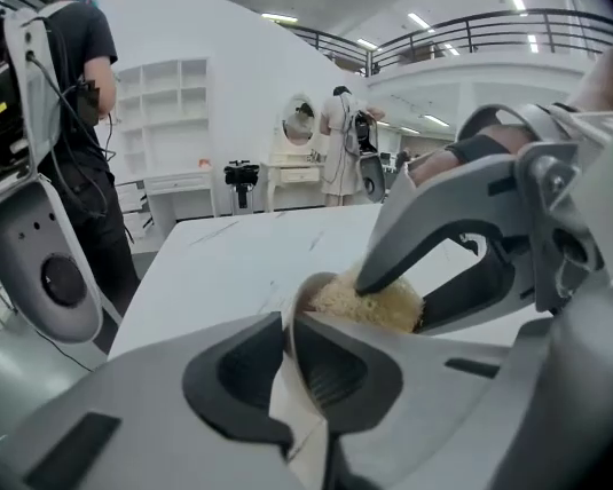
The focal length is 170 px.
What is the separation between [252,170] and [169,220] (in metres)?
1.131

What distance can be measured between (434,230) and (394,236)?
2.0cm

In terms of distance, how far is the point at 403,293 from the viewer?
0.122 metres

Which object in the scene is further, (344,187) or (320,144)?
(320,144)

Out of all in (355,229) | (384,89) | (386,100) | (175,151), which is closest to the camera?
(355,229)

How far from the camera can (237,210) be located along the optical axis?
1744mm

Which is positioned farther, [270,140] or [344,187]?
[270,140]

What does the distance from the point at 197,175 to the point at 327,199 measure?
1240mm

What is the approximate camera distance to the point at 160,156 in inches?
52.97

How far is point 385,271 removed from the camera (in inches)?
4.00

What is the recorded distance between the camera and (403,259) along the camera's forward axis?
0.091m

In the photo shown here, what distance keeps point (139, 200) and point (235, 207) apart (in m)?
0.939

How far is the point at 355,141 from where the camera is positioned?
4.048 ft

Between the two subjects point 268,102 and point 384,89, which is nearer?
point 268,102

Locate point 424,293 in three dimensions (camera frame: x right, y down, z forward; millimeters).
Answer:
(189, 80, 251)

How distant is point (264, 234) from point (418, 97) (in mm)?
5410

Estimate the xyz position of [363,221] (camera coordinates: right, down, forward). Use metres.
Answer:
(0.160, -0.064, 0.472)

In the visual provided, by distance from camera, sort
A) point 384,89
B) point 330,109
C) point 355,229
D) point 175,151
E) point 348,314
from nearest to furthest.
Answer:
point 348,314, point 355,229, point 330,109, point 175,151, point 384,89

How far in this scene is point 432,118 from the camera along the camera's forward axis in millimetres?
3907

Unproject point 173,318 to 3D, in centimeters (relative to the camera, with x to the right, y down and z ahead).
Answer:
(-16.8, 10.0, 17.8)

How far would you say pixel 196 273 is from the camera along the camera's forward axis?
25.5 cm

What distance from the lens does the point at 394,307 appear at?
120 mm

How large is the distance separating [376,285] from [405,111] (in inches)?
245.25
